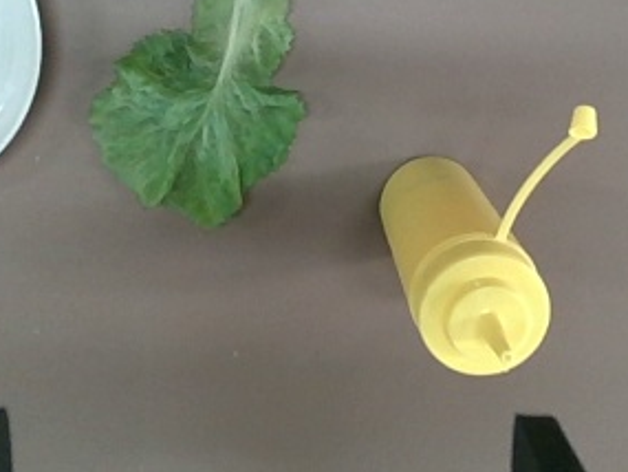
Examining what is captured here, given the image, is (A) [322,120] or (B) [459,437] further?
(B) [459,437]

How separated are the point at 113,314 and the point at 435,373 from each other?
22.0cm

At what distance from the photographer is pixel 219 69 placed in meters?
0.504

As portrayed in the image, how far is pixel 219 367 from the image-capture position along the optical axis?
0.591 m

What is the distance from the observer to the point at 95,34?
50.8cm

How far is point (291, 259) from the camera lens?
56.5cm

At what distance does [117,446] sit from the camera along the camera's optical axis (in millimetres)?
610

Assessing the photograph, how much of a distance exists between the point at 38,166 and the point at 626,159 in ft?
1.233

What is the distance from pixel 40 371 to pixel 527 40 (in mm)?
385

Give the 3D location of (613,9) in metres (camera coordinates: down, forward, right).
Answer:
(-0.139, 0.511, 0.186)

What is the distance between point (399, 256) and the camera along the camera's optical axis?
45.7 centimetres

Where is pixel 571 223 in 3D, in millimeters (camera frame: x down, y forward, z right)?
(-9, 562, 170)

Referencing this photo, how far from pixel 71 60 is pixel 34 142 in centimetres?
5.8

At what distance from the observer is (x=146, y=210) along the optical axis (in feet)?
1.805

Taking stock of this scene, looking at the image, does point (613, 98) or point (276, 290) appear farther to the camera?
point (276, 290)

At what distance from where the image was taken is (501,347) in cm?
38.4

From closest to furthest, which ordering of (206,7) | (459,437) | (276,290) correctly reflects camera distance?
(206,7)
(276,290)
(459,437)

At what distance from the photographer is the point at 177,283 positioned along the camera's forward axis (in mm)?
568

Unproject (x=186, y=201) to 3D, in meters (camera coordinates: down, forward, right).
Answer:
(-0.022, 0.536, -0.080)

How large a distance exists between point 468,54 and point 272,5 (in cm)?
12.5

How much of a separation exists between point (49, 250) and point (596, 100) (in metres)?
0.363

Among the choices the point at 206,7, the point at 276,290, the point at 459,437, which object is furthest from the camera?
the point at 459,437

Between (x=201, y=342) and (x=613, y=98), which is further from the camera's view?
(x=201, y=342)
